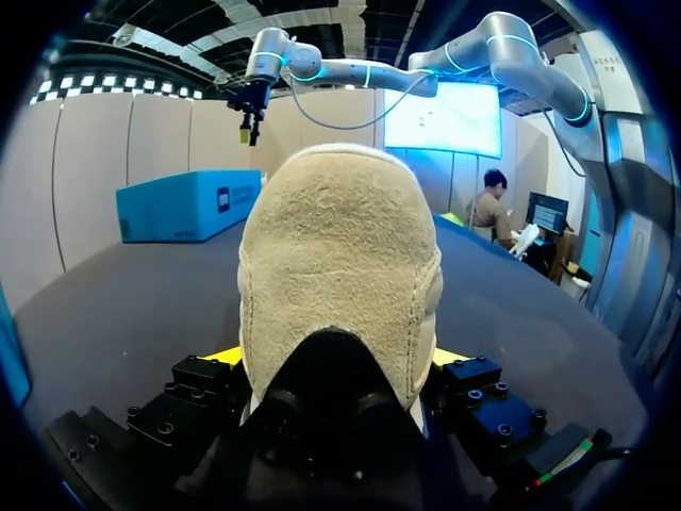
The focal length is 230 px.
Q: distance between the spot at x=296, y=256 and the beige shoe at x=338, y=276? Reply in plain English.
The distance from the spot at x=296, y=256 to the beige shoe at x=338, y=276 is 1.6 cm.
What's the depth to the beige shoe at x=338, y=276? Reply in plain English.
From the viewpoint of this photo, the beige shoe at x=338, y=276 is 7.4 cm away.
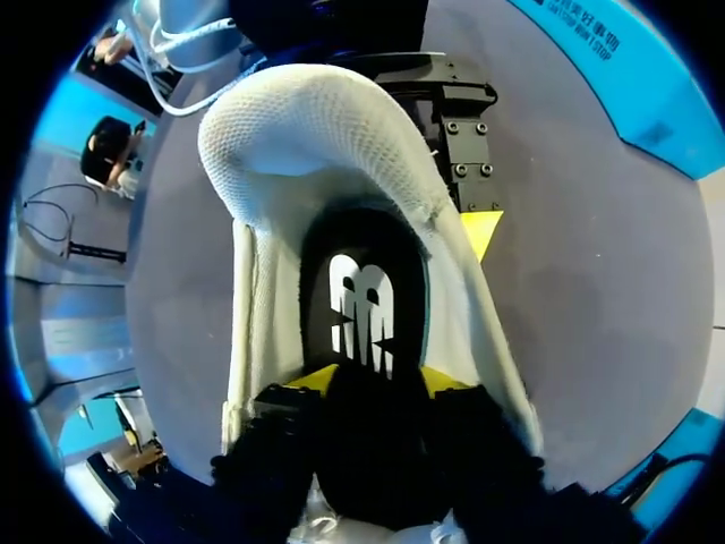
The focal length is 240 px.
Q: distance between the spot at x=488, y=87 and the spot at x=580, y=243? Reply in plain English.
The distance from the spot at x=488, y=87 to the spot at x=580, y=243 is 12.1 cm.
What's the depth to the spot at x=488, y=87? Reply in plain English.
From the viewpoint of this photo, the spot at x=488, y=87 is 7.4 cm away.
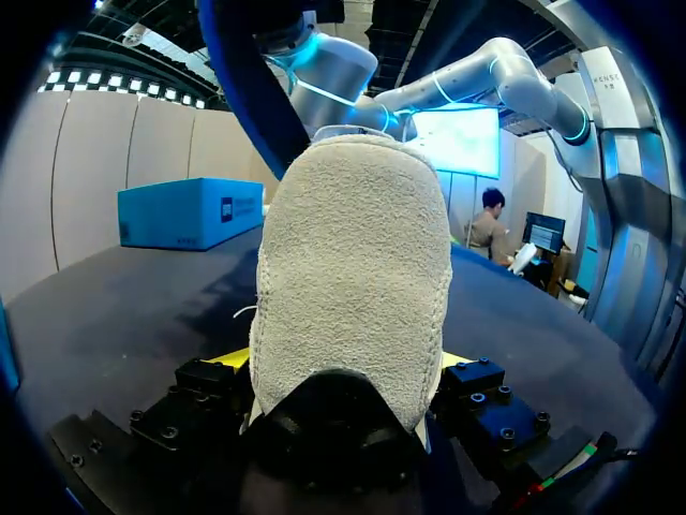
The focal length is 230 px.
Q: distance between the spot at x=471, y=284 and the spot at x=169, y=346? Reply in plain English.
The distance from the spot at x=471, y=284 to the spot at x=169, y=346 is 38.6 cm.
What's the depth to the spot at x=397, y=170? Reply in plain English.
From the viewpoint of this photo, the spot at x=397, y=170 is 8.0 cm away.
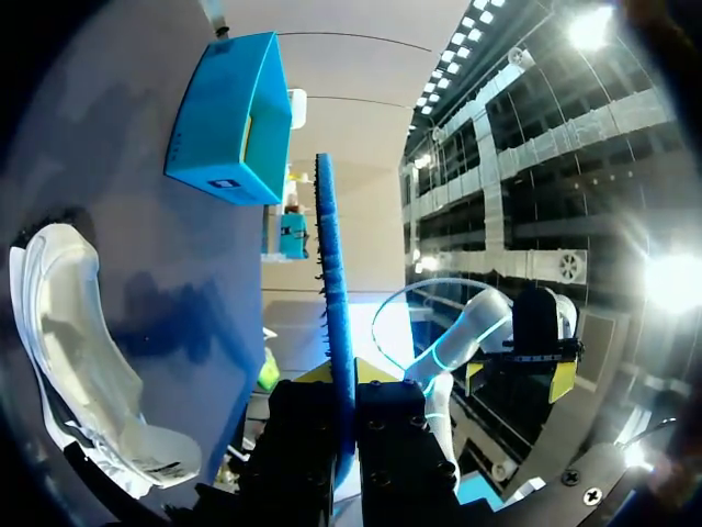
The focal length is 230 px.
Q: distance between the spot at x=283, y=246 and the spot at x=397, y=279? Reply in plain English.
The distance from the spot at x=283, y=246 to the spot at x=397, y=279 is 131.2 cm.
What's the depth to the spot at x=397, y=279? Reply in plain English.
From the viewpoint of this photo, the spot at x=397, y=279 is 244.2 cm away.
